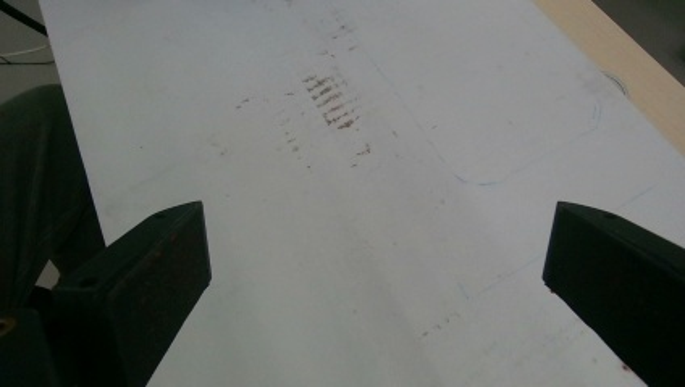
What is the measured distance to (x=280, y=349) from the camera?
270mm

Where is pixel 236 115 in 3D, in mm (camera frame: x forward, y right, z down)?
(346, -104, -77)

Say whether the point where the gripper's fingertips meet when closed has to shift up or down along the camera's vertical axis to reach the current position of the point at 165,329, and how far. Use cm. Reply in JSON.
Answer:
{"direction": "down", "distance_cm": 2.2}

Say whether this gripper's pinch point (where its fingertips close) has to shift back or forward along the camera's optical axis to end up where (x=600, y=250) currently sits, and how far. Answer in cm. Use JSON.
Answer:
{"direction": "back", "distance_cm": 3.5}

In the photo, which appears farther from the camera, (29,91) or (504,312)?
(29,91)

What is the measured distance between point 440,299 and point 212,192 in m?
0.217

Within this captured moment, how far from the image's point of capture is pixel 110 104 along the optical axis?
1.157 ft

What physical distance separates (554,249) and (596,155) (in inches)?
11.94

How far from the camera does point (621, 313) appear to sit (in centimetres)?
7.3

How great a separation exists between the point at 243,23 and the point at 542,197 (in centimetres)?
35.6

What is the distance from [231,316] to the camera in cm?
27.9

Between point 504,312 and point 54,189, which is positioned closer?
point 504,312

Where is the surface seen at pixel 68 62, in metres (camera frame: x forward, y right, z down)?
(0.372, -0.292, -0.140)

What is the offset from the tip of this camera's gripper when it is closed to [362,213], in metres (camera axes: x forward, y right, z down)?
(0.196, 0.009, 0.012)

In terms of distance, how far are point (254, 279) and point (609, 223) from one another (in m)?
0.257

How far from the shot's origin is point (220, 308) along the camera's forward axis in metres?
0.282

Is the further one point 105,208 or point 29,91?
point 29,91

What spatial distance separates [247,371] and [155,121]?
0.813 feet

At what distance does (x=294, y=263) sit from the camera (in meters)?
0.294

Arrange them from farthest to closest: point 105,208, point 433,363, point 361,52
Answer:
1. point 361,52
2. point 105,208
3. point 433,363

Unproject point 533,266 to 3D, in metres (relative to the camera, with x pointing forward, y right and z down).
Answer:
(0.291, 0.160, 0.062)

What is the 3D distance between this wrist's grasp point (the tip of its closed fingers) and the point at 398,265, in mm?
192

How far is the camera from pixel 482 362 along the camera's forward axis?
26.6 cm

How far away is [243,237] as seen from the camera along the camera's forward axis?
30.2 cm

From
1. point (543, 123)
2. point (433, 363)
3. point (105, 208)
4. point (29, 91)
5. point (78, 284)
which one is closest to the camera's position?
point (78, 284)

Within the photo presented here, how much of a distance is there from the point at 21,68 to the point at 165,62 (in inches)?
49.00

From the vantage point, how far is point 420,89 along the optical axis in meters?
0.355
